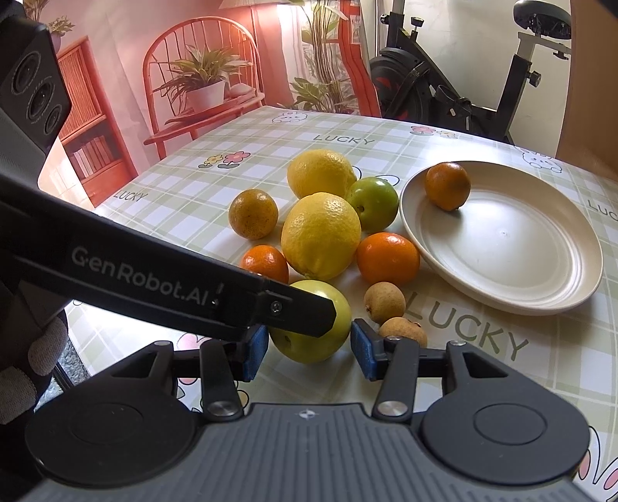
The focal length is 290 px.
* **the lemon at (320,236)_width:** 52 millimeters
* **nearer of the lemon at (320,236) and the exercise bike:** the lemon
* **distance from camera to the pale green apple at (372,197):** 213 millimeters
